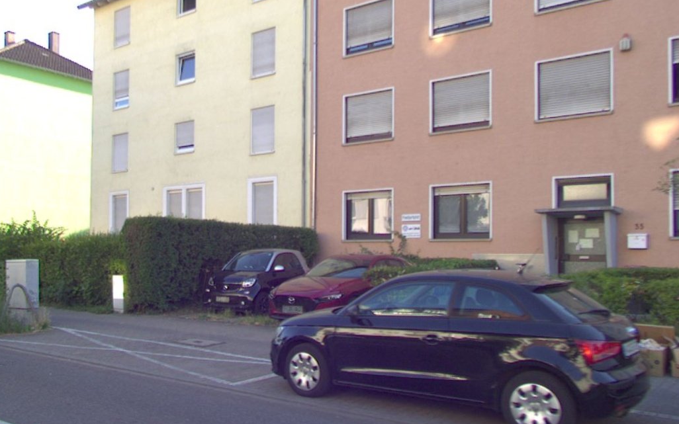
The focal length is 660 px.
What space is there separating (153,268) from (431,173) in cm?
863

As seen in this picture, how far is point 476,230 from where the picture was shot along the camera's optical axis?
19.2 metres

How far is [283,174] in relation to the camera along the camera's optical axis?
22.5m

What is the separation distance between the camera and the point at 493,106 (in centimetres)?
1882

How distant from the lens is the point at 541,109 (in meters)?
18.3

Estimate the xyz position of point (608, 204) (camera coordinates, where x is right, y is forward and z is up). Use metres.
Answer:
(6.00, 16.31, 0.14)

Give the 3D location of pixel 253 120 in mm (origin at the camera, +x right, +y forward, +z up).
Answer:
(-3088, 23372, 3162)

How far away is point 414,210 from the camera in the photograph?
65.0ft

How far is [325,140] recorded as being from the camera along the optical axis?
21.6 meters

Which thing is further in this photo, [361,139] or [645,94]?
[361,139]

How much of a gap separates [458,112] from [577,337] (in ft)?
46.6

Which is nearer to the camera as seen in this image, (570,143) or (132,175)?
(570,143)

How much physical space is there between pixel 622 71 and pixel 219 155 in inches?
514

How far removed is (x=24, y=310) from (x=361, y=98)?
12.4 metres

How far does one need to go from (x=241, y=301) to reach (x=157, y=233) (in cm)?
259

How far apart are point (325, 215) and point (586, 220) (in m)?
7.52

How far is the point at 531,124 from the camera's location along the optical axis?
18247mm

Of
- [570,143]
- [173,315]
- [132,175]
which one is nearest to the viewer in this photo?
[173,315]

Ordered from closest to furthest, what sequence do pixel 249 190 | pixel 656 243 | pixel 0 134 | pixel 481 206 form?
pixel 656 243
pixel 481 206
pixel 249 190
pixel 0 134

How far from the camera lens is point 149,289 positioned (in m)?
14.9

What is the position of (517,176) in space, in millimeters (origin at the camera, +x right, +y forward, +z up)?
(4530, 18362, 890)

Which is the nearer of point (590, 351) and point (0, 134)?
point (590, 351)

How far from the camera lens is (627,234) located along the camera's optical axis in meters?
16.9
